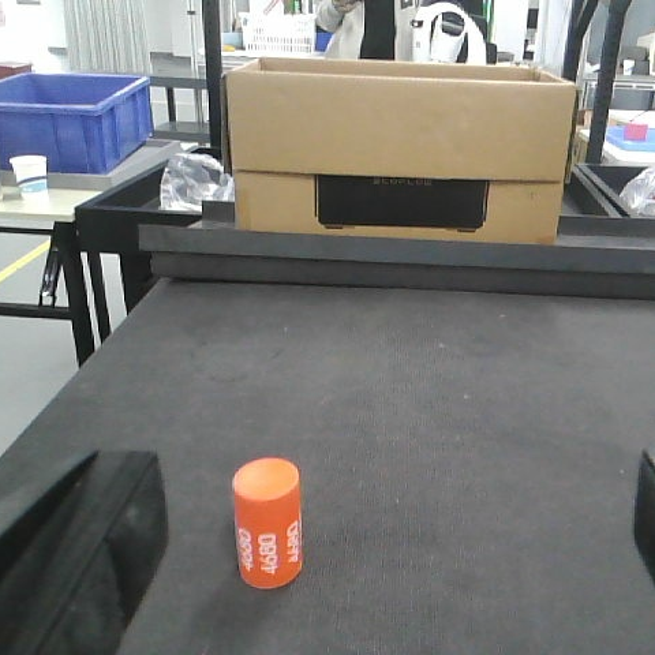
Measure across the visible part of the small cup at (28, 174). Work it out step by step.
Physical size: about 8.8 cm
Edge pixels: (27, 156), (30, 198)
Apparent size = sqrt((30 - 27)^2 + (198 - 156)^2) = 42 px
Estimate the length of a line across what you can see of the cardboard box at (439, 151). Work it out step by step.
Physical size: about 46.0 cm
Edge pixels: (227, 142), (566, 157)
Apparent size = sqrt((566 - 227)^2 + (157 - 142)^2) = 339 px
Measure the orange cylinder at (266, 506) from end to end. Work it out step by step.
Physical size: about 8.9 cm
Edge pixels: (265, 458), (270, 587)
Apparent size = sqrt((270 - 265)^2 + (587 - 458)^2) = 129 px
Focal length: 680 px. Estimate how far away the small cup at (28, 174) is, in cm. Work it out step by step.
Distance = focal length * physical size / apparent size = 680 * 8.8 / 42 = 142.5 cm
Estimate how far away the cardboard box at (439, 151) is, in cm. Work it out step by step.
Distance = focal length * physical size / apparent size = 680 * 46.0 / 339 = 92.3 cm
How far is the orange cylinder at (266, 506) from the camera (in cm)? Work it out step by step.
Distance = focal length * physical size / apparent size = 680 * 8.9 / 129 = 46.9 cm
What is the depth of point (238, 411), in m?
0.686
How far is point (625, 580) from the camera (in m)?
0.505
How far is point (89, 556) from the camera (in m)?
0.084
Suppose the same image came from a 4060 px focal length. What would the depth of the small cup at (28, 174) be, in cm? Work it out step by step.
Distance = focal length * physical size / apparent size = 4060 * 8.8 / 42 = 850.7 cm
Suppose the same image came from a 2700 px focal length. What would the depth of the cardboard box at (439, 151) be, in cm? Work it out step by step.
Distance = focal length * physical size / apparent size = 2700 * 46.0 / 339 = 366.4 cm
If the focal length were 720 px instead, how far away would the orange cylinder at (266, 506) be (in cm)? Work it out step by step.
Distance = focal length * physical size / apparent size = 720 * 8.9 / 129 = 49.7 cm
